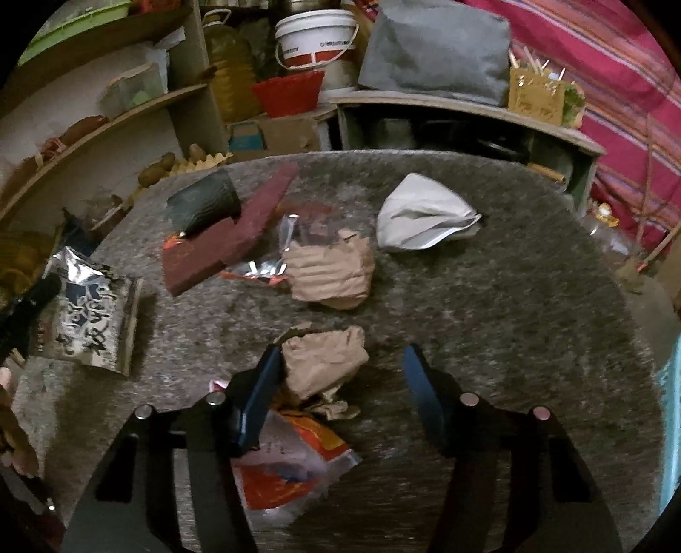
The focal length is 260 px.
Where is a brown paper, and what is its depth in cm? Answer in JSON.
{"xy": [330, 275], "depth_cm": 15.1}
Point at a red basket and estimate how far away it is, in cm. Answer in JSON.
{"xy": [292, 95], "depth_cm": 60.7}
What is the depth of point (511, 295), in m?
0.159
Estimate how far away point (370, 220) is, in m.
0.239
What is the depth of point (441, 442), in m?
0.062
